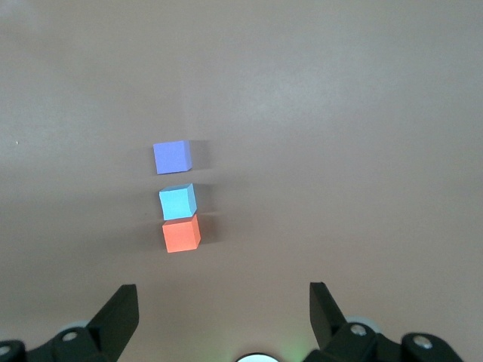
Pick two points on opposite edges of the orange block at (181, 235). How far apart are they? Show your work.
True size ~ 6.7 cm
Endpoints: (179, 219), (184, 250)
Size in the image = sqrt((184 - 179)**2 + (250 - 219)**2) = 31 px
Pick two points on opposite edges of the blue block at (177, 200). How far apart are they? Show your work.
True size ~ 6.5 cm
Endpoints: (175, 187), (181, 218)
Size in the image = sqrt((181 - 175)**2 + (218 - 187)**2) = 32 px
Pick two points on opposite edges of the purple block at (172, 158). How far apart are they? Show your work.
True size ~ 6.1 cm
Endpoints: (170, 142), (174, 172)
Size in the image = sqrt((174 - 170)**2 + (172 - 142)**2) = 30 px
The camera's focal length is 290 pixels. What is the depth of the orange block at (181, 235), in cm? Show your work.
Distance = focal length * true size / size in the image = 290 * 6.7 / 31 = 62.7 cm
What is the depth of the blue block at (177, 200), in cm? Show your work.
Distance = focal length * true size / size in the image = 290 * 6.5 / 32 = 58.9 cm
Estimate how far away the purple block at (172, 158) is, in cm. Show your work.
Distance = focal length * true size / size in the image = 290 * 6.1 / 30 = 59.0 cm
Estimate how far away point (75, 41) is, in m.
0.60
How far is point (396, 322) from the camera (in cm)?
69.5
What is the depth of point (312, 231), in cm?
65.9
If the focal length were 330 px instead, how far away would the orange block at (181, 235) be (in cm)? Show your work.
Distance = focal length * true size / size in the image = 330 * 6.7 / 31 = 71.3 cm
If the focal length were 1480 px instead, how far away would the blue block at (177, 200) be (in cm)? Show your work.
Distance = focal length * true size / size in the image = 1480 * 6.5 / 32 = 300.6 cm
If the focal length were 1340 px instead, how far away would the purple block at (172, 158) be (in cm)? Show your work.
Distance = focal length * true size / size in the image = 1340 * 6.1 / 30 = 272.5 cm
